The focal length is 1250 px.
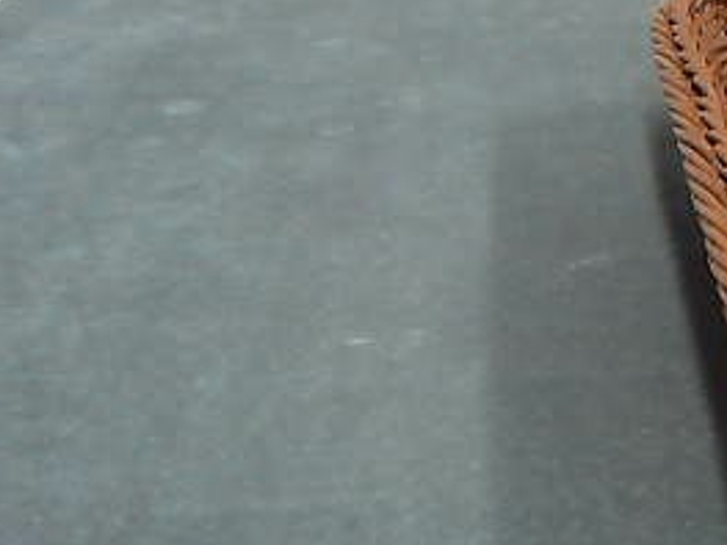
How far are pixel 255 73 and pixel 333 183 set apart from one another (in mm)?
125

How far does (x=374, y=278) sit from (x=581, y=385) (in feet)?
0.301

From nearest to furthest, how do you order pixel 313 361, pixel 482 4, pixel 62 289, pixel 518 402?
pixel 518 402
pixel 313 361
pixel 62 289
pixel 482 4

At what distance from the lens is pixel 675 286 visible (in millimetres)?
384

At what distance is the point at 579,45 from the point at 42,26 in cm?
27.9

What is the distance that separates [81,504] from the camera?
13.19 inches

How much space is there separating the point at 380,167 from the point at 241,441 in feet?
0.539

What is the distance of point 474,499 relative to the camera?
313 mm

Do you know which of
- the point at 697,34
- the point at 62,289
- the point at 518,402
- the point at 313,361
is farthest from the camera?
the point at 62,289

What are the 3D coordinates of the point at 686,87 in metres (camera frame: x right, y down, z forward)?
(0.095, -0.055, 0.365)

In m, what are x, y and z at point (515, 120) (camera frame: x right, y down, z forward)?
(0.061, -0.061, 0.504)

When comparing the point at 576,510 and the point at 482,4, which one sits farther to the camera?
the point at 482,4

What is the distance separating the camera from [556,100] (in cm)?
51.5

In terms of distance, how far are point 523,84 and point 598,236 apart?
13.9cm

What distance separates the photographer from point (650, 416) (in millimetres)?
331

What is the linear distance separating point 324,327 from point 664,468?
0.123 meters

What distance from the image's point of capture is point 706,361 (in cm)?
34.8

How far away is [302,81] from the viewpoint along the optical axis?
1.855 ft

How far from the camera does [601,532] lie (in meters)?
0.296

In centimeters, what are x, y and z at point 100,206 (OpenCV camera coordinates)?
(-9.5, -2.4, 48.3)

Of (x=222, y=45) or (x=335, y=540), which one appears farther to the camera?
(x=222, y=45)

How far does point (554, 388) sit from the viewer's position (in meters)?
0.348

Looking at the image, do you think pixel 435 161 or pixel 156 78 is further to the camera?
pixel 156 78
